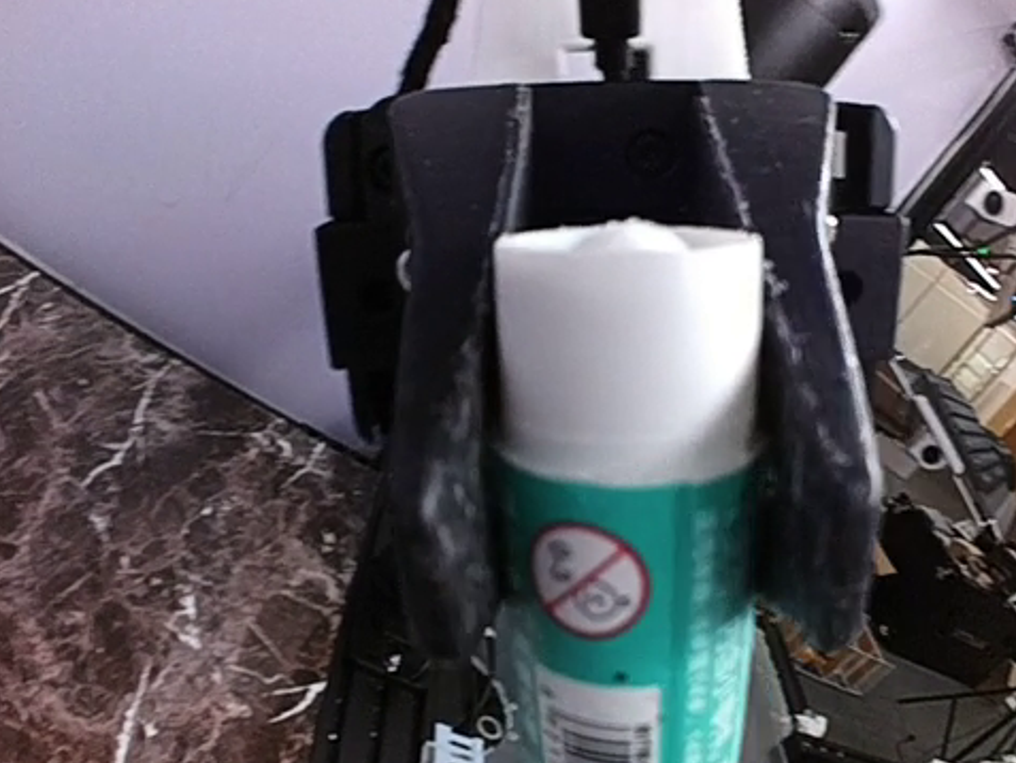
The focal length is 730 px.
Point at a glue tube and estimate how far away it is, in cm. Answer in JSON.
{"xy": [629, 318], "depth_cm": 4.9}
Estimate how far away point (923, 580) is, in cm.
319.7
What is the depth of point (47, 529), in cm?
38.8
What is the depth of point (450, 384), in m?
0.053
